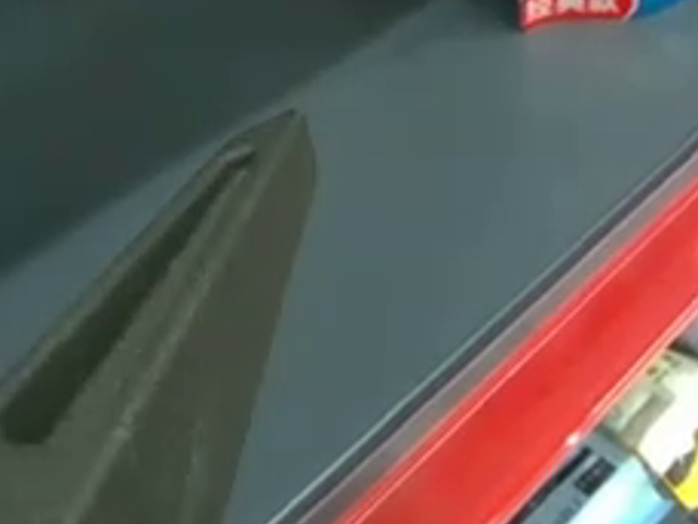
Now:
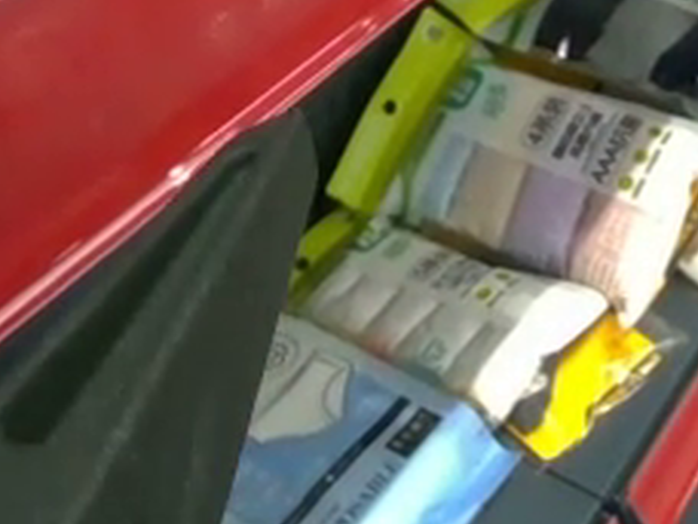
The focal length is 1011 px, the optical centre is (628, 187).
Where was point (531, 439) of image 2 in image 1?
[679, 490]
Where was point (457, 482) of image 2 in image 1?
[625, 518]
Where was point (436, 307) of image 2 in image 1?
hidden
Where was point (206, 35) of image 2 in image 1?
[613, 338]
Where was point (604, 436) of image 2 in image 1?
out of view
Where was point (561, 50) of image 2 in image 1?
out of view
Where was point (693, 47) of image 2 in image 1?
out of view
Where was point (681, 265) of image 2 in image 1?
out of view
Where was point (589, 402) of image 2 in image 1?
out of view
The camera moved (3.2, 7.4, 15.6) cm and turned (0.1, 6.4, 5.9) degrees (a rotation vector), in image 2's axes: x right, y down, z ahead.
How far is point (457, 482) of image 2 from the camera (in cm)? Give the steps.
Same point in image 1: (625, 518)
Lens distortion: small
Without the rotation = (625, 518) rotated by (-0.1, -6.4, -5.9) degrees = (546, 526)
Disparity in x = 546 - 457 = 89 px
Pixels from centre = 546 - 628 = -82 px
Depth = (focal length · move right - pixels from centre · move ahead) / disparity = (1011 · 3.2 - (-82) · 15.6) / 89 = (3235.2 - (-1279.2)) / 89 = 4514.4 / 89 = 50.7 cm
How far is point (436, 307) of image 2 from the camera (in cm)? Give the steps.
Same point in image 1: hidden, so can't triangulate
Depth by eye ≈ 57.7 cm
